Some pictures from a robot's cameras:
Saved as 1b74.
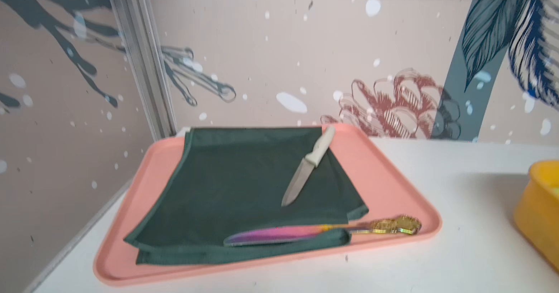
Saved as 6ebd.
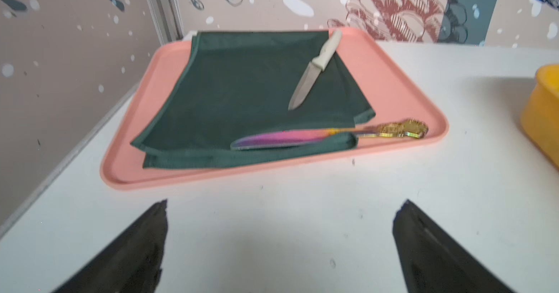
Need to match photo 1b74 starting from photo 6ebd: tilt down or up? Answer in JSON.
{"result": "up"}
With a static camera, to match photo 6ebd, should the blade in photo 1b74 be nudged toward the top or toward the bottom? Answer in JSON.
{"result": "toward the top"}
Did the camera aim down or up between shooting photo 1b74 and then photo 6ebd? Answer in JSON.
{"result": "down"}
